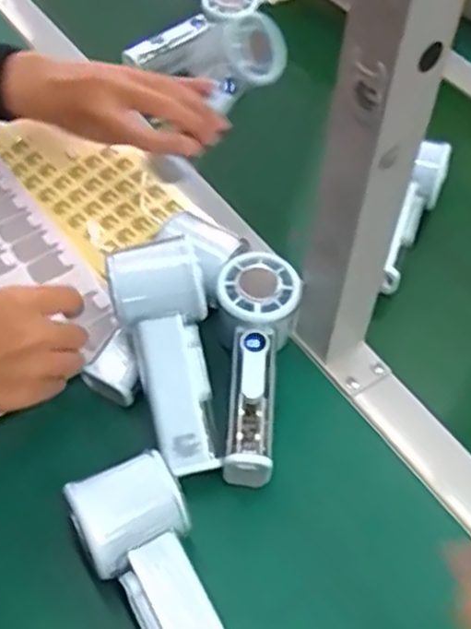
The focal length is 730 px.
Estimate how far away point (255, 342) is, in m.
0.463
